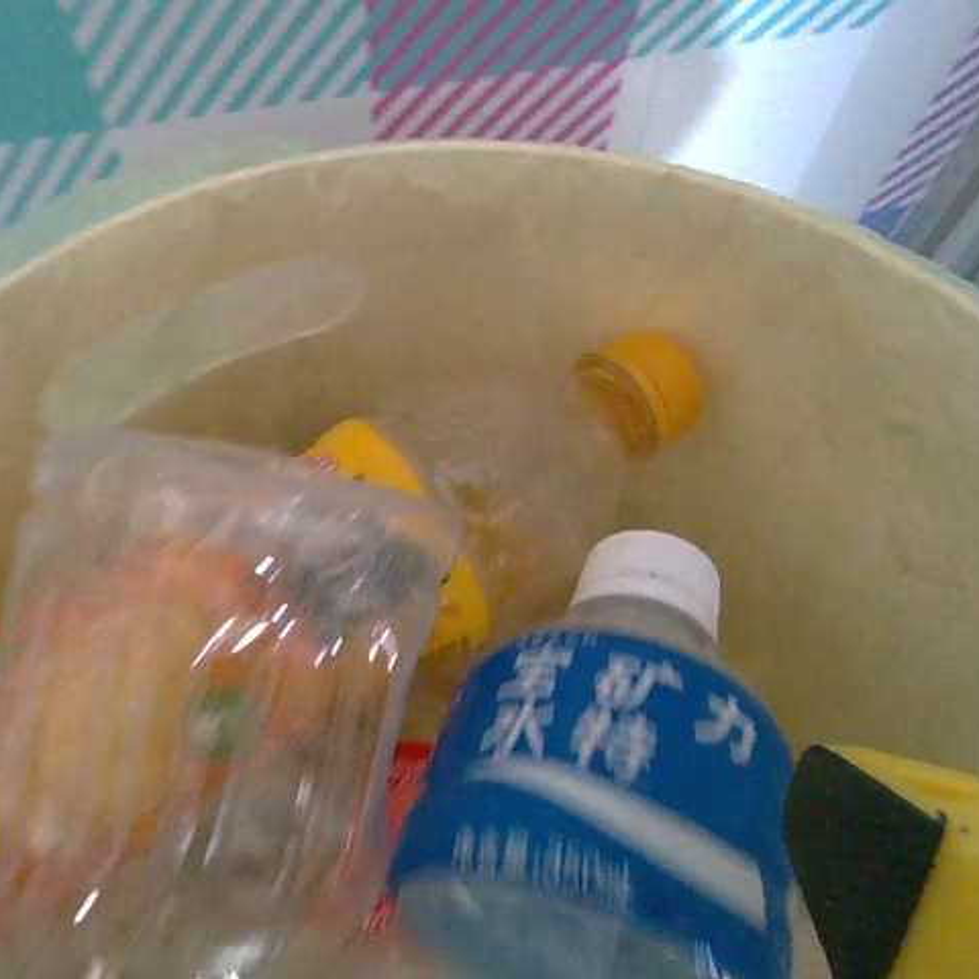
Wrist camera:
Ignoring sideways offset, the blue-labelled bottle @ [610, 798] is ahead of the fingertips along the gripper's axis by 1.3cm.
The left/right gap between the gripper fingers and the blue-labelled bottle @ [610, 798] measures 3.1cm right.
